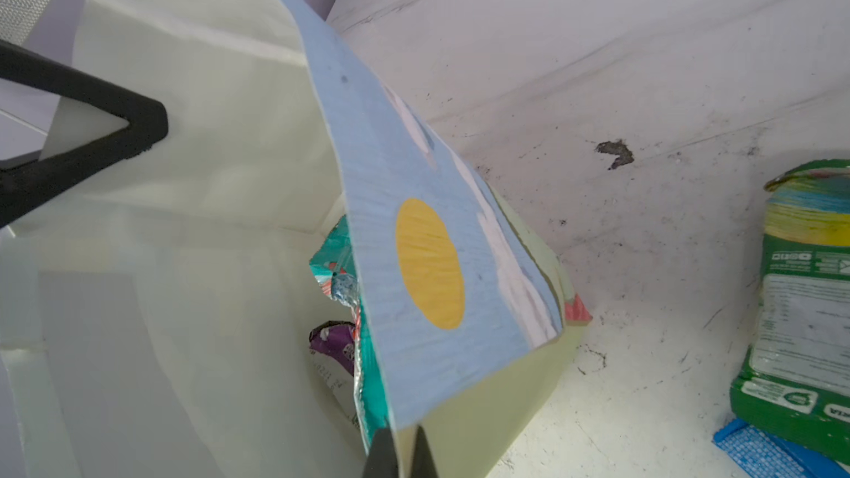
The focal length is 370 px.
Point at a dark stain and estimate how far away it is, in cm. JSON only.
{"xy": [617, 149], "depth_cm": 32.9}
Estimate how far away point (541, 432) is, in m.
0.28
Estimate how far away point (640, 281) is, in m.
0.28
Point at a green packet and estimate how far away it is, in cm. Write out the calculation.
Pixel: (831, 384)
Endpoints: (831, 160), (831, 457)
Span in pixels = 457 − 160 = 297 px
True span ≈ 16.0 cm
Depth = focal length × true span ÷ span in pixels = 370 × 16.0 ÷ 297 = 19.9 cm
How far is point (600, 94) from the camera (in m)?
0.35
